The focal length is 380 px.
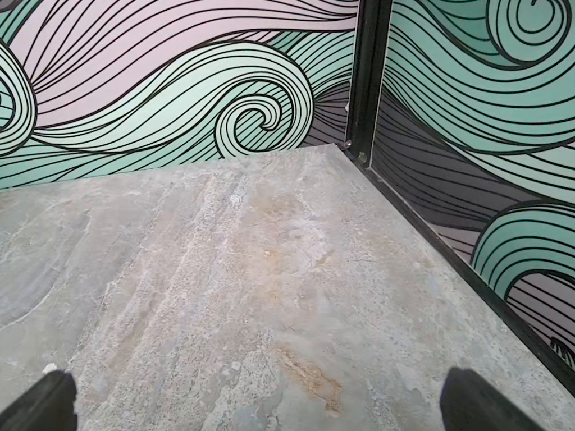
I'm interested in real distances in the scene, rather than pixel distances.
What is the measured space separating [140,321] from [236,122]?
290mm

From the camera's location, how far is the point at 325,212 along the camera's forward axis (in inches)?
15.05

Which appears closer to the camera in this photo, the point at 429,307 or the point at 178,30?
the point at 429,307

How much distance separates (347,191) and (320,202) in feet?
0.111

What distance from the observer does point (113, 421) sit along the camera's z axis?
8.60 inches

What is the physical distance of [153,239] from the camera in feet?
1.117

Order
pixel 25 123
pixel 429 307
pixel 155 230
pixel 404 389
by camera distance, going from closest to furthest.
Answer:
1. pixel 404 389
2. pixel 429 307
3. pixel 155 230
4. pixel 25 123

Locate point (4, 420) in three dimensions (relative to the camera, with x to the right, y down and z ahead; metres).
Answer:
(-0.058, 0.039, 0.075)

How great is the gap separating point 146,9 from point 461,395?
437mm

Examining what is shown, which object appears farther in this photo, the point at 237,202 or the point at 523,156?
the point at 237,202

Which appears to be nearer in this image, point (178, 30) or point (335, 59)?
point (178, 30)

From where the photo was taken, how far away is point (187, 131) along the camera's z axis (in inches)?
18.73

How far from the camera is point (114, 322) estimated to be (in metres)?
0.269

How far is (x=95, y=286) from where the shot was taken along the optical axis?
293 millimetres

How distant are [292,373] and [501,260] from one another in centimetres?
23.2

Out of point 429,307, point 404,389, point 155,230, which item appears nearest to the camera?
point 404,389

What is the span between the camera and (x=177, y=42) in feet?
1.376

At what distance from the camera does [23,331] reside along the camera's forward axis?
0.845ft

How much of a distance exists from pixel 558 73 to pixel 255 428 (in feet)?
0.972

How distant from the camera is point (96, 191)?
398 millimetres

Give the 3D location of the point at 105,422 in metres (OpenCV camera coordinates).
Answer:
(-0.105, 0.109, 0.217)

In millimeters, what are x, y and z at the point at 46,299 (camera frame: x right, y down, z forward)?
(-186, 60, 280)

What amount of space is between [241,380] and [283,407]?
30mm
